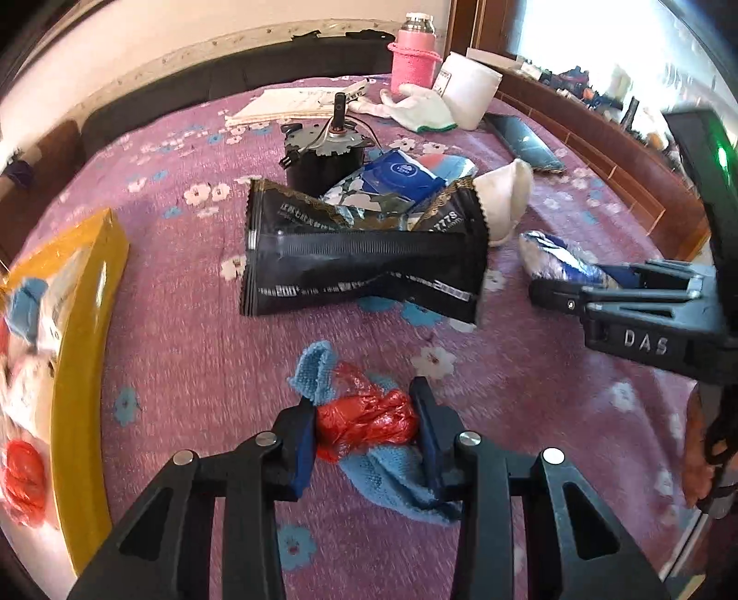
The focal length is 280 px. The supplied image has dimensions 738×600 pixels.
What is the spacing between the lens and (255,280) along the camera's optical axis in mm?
137

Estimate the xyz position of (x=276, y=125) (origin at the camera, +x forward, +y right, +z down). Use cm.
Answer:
(31.6, -12.6, -25.5)

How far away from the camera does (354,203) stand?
162 mm

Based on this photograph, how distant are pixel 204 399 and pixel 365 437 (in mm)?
86

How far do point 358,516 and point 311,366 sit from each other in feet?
0.229

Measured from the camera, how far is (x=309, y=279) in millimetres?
132

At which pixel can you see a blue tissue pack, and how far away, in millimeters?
(401,173), 167 millimeters

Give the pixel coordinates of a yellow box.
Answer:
(88, 369)

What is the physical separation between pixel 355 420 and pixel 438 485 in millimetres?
39

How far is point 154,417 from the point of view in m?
0.110

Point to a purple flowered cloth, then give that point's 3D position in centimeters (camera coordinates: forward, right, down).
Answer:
(194, 351), at (13.4, -9.6, 2.2)

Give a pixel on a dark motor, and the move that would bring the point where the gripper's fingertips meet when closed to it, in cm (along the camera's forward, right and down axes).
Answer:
(323, 148), offset (3.3, -2.9, -14.2)

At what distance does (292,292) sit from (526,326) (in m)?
0.137

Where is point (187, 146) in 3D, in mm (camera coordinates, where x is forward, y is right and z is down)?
(295, -258, -234)

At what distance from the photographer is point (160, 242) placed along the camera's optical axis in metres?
0.180

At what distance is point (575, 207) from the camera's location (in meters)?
0.251

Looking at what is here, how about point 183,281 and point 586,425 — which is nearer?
point 586,425

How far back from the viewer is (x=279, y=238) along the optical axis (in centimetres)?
12.7

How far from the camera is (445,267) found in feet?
0.403

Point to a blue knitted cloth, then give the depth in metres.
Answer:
[397,476], 0.088 metres

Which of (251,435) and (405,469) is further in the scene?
(251,435)

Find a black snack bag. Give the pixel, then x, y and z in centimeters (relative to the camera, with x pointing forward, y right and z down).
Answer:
(365, 273), at (12.8, -0.1, -1.7)
